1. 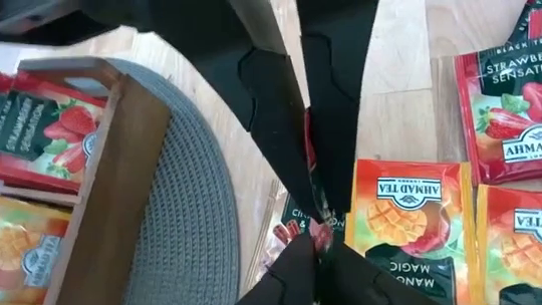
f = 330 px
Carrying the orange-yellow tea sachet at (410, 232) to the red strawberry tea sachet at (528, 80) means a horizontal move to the right in the frame.
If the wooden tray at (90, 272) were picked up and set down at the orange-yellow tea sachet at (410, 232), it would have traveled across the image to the right.
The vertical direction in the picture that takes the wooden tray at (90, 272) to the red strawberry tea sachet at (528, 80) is up.
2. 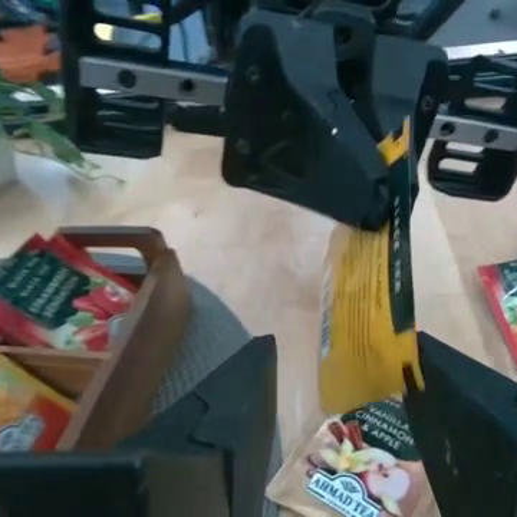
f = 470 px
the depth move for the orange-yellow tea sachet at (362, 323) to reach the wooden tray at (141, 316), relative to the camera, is farther
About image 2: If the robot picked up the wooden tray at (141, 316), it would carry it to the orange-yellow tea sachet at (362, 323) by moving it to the right in the frame.
